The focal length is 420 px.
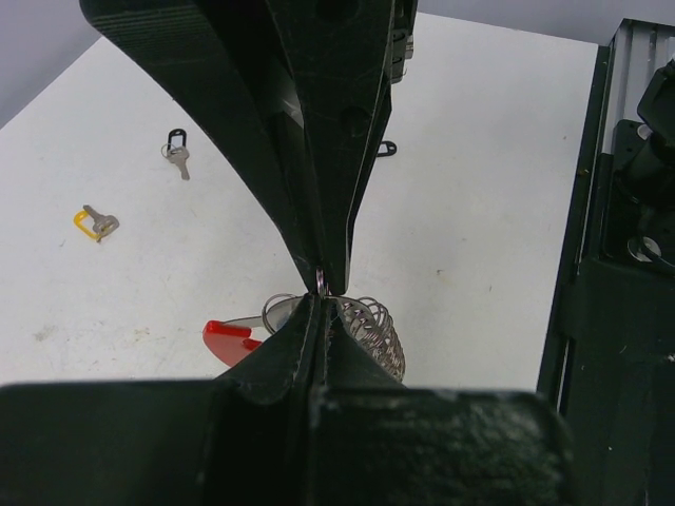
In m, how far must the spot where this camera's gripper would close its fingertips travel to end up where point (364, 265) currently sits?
0.268

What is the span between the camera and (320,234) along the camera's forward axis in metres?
0.139

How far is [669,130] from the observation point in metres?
0.343

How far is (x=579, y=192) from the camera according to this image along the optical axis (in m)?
0.447

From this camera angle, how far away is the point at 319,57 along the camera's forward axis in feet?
0.272

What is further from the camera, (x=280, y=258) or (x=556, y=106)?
(x=556, y=106)

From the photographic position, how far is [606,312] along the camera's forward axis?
378 millimetres

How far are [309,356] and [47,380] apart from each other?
15.39 inches

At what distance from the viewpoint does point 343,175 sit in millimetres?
117

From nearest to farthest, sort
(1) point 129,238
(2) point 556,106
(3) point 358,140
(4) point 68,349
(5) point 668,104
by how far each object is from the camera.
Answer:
(3) point 358,140, (5) point 668,104, (4) point 68,349, (1) point 129,238, (2) point 556,106

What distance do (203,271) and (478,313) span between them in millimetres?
272

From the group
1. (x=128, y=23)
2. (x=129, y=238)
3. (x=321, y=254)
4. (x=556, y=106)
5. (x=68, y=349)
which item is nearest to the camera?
(x=128, y=23)

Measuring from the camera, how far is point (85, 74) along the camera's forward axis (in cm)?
58.8

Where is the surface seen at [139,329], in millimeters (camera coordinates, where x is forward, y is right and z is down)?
(393, -186, 68)

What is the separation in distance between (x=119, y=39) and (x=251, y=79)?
0.027m

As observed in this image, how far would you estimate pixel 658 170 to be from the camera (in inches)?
15.23

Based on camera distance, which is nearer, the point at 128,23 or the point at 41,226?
the point at 128,23

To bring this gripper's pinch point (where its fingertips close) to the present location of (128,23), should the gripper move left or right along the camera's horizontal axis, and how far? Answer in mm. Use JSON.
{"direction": "left", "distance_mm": 32}

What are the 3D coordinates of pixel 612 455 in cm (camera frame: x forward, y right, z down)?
(32.0, 21.6, 15.5)

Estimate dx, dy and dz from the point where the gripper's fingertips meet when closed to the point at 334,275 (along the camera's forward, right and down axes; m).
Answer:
(0.003, 0.005, -0.011)

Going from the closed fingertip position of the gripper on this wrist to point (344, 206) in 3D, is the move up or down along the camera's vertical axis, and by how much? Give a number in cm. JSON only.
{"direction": "up", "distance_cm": 3.3}

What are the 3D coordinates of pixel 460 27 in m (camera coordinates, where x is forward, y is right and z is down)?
(0.599, 0.182, -0.335)

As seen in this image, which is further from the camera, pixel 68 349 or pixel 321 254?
pixel 68 349

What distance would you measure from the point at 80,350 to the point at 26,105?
0.392 m

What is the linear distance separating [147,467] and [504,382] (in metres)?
0.372

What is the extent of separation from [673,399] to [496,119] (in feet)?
1.117

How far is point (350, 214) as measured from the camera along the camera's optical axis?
136mm
